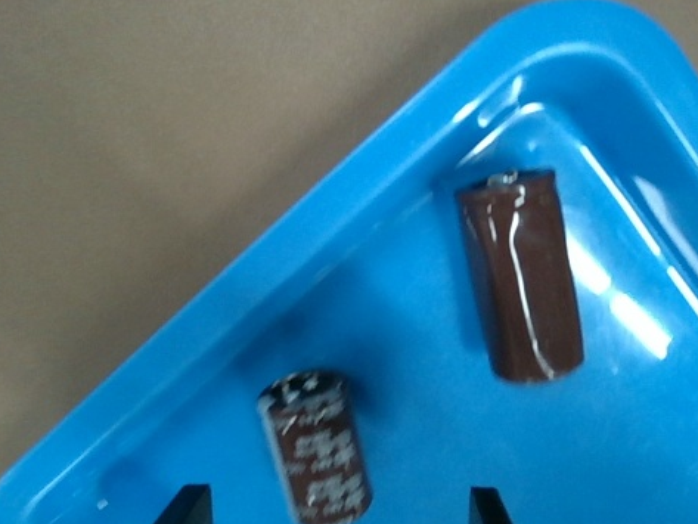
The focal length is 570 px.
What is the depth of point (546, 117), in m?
0.175
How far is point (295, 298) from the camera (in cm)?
18.8
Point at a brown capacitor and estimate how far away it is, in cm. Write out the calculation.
Pixel: (512, 220)
Edge pixels: (503, 173), (540, 379)
Size in pixels = sqrt((540 - 503)^2 + (379 - 173)^2) = 209 px
Physical size: about 6.2 cm
Depth = focal length * physical size / size in pixels = 570 * 6.2 / 209 = 16.9 cm
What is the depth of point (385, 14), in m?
0.169
